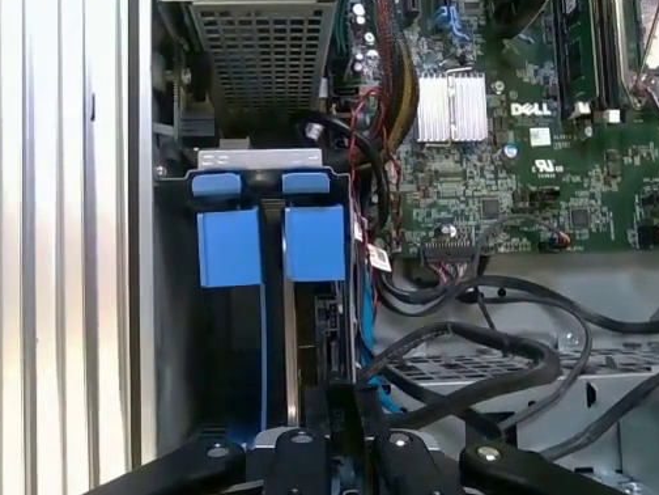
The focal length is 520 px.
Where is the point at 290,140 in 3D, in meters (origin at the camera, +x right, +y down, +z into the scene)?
(-0.024, -0.065, 0.316)

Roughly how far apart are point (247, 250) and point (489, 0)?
26.0 cm

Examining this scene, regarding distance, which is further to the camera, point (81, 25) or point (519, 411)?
point (81, 25)

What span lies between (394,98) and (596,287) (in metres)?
0.196

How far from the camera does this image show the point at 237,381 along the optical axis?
1.007ft

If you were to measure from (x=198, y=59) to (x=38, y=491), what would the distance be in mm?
276

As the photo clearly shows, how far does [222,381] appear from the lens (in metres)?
0.306

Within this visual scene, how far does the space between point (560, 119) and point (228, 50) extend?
231mm

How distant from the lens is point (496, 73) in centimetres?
34.0

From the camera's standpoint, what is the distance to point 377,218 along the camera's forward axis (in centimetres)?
27.6

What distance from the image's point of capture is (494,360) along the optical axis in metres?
0.305

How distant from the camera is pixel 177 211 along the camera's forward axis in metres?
0.196

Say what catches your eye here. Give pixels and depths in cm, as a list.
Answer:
- disk (317, 322): 18.4 cm

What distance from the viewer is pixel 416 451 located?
4.07 inches

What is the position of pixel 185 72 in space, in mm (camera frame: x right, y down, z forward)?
(-57, -69, 200)

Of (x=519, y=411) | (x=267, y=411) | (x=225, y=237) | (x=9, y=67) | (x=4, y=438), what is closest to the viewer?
(x=225, y=237)

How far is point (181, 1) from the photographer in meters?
0.176

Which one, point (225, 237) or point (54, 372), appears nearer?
point (225, 237)
